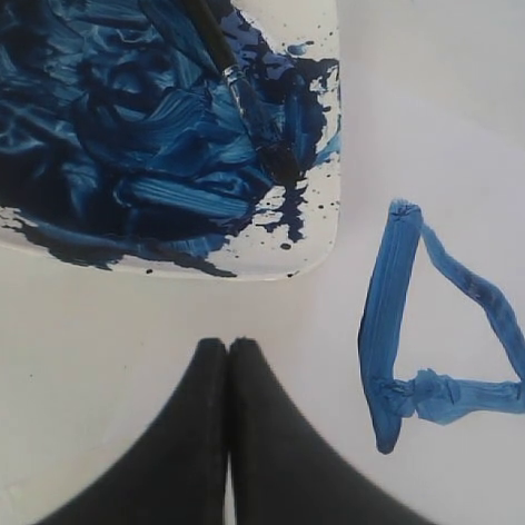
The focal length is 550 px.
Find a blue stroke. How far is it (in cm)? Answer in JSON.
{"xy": [441, 397], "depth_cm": 28.2}
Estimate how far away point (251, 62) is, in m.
0.34
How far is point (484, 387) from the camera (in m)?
0.29
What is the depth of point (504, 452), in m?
0.28
